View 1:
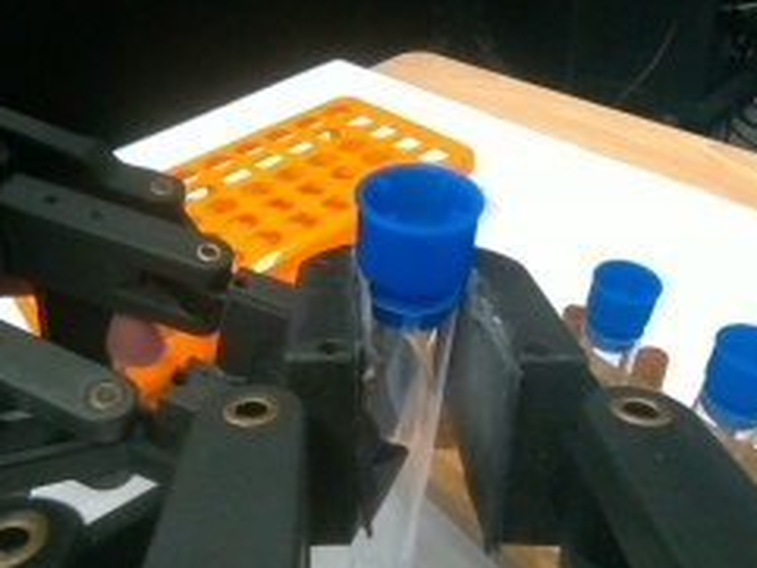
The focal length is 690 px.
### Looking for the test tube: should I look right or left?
right

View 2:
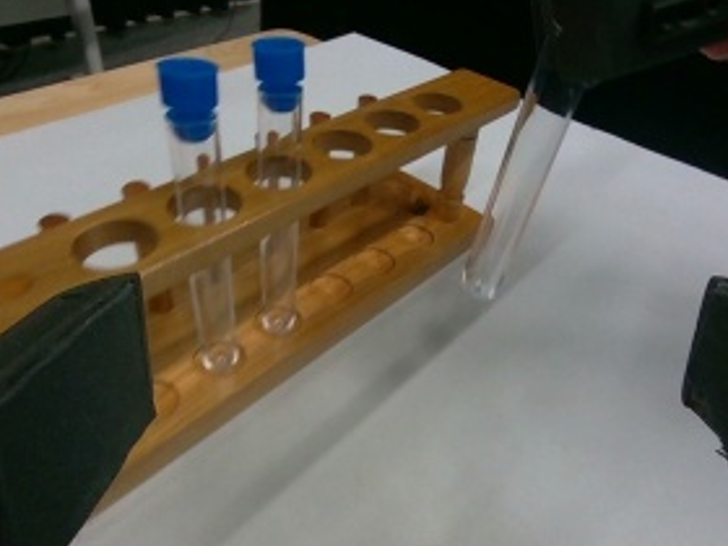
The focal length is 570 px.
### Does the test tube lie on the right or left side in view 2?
left

